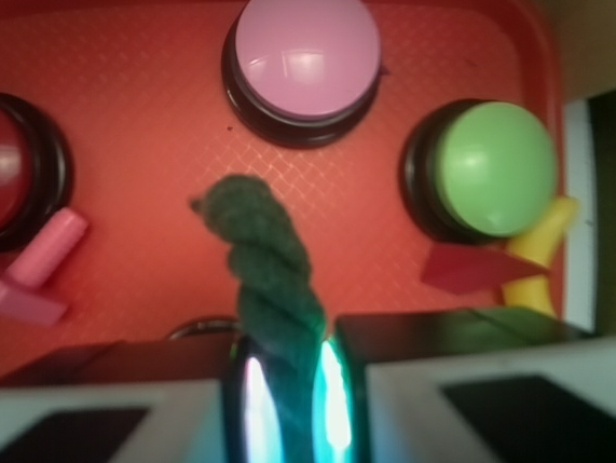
how far is the pink button seen at column 306, row 46 from the green button seen at column 496, row 169 in real life
(Unit: millimeters)
Roughly 113 millimeters

Depth of the pink button seen at column 306, row 46 from the viewer in millimeters?
Roughly 168 millimeters

What's the 3D distance the spot at pixel column 582, row 257 to the spot at pixel column 364, row 106 in millimeters?
Roughly 187 millimeters

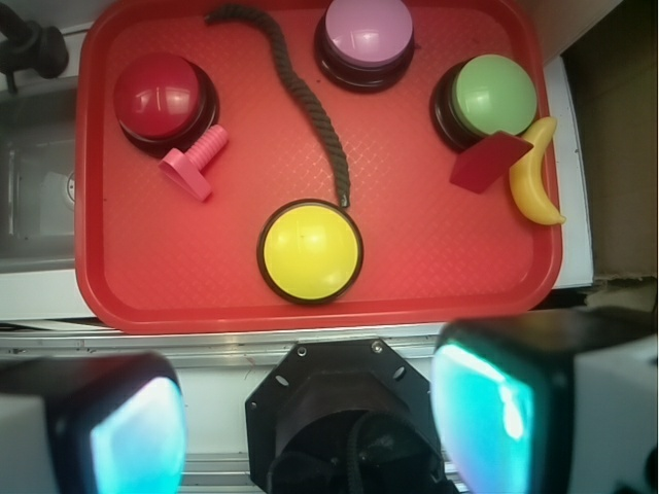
how far is the green button seen at column 494, row 93 from the yellow banana seen at column 535, row 175 in real life
(Unit: millimeters)
Roughly 75 millimeters

Depth of the pink button seen at column 368, row 31 from the viewer in millimeters?
Roughly 262 millimeters

What's the 3D distance the spot at pixel column 61, row 126 to the pink button seen at column 368, row 31 in millimeters?
Roughly 282 millimeters

